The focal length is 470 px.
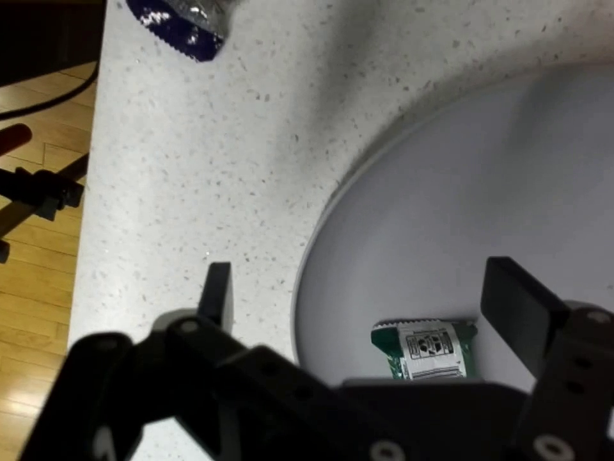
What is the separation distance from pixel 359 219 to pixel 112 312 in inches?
6.01

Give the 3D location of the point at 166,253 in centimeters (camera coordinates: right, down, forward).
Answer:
(-7.8, 1.3, 25.4)

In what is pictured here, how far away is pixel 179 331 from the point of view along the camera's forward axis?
111mm

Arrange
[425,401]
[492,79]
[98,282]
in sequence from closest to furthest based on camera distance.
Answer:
[425,401], [492,79], [98,282]

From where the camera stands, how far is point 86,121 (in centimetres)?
106.4

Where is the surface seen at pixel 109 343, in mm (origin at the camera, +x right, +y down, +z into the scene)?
(-45, 26, 104)

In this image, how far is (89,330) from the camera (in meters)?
0.27

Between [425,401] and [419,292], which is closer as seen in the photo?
[425,401]

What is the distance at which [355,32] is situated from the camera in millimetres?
212

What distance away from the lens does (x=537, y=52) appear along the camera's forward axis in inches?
8.66

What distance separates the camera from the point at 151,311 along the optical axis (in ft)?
0.88

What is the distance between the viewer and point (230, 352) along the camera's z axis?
100mm

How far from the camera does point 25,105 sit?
102.9 cm

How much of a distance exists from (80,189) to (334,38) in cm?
30.1

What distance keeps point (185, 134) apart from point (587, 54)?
0.19 meters

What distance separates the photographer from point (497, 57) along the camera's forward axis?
22.0 centimetres

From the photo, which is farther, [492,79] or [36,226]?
[36,226]

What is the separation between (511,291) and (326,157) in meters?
0.12

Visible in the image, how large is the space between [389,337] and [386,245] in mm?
57

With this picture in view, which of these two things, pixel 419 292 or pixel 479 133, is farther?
pixel 419 292

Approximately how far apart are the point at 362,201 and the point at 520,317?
114mm

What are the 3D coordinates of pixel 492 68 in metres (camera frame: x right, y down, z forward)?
(0.084, -0.074, 0.222)

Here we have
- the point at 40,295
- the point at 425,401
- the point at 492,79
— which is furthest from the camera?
the point at 40,295
